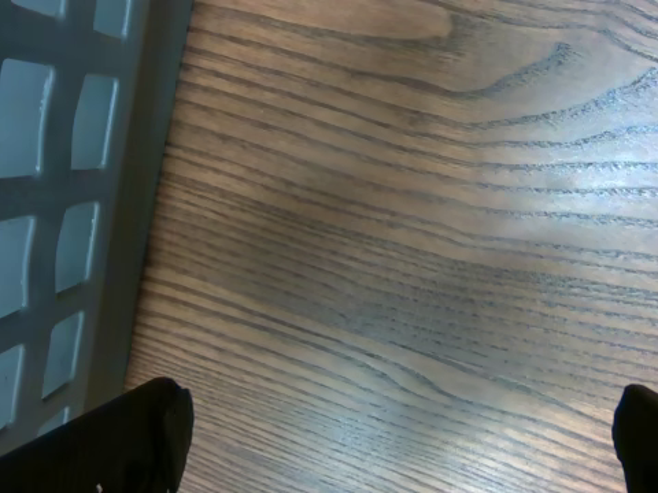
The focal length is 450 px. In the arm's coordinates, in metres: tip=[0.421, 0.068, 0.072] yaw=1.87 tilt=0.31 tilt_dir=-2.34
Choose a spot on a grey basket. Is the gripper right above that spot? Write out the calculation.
Grey basket: at (67, 62)
Where the gripper would land: (424, 300)
Error right in the picture ≈ -0.080 m
Error up in the picture ≈ 0.074 m
Picture right, in the arm's axes = (cos(yaw), sin(yaw)) = (cos(1.87), sin(1.87)) = (-0.295, 0.956)
Picture up, in the arm's axes = (-sin(yaw), cos(yaw)) = (-0.956, -0.295)
Move = error right × picture right + error up × picture up = -0.080 × (-0.295, 0.956) + 0.074 × (-0.956, -0.295) = (-0.047, -0.098) m
Goal = tip + move = (0.421, 0.068) + (-0.047, -0.098) = (0.374, -0.030) m
Distance to move = √((-0.047)² + (-0.098)²) = 0.109 m
Lined up (within 0.02 m)? 0.109 ≥ 0.02, so no
